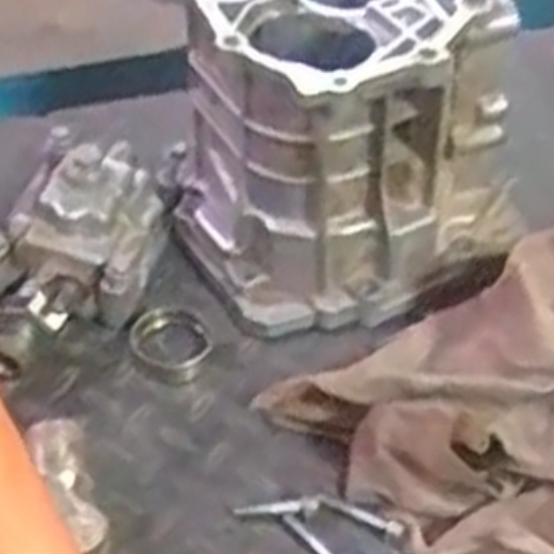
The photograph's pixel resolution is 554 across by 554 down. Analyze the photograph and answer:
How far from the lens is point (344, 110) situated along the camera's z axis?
2.283 feet

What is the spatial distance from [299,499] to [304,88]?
22.6cm

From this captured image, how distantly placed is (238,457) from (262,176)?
16.9 centimetres

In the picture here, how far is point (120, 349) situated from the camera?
78.7cm

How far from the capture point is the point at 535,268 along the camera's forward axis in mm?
717

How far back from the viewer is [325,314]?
0.785 m

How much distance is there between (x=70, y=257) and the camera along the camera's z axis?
2.572 feet

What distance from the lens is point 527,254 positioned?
719 mm

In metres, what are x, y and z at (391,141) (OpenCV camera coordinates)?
(0.067, -0.079, 0.746)

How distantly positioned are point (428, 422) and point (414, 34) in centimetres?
23.2

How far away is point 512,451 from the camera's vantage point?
0.662 metres

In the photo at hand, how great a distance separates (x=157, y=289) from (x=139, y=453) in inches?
5.44

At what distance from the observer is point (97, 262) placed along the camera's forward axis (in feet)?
2.558

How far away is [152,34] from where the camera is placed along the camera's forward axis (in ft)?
3.385

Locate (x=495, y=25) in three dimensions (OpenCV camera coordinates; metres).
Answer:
(0.126, -0.145, 0.742)

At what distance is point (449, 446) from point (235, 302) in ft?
0.689

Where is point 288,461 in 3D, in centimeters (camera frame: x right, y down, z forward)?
(0.7, 10.9, 73.1)

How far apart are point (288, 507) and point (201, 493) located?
0.179ft
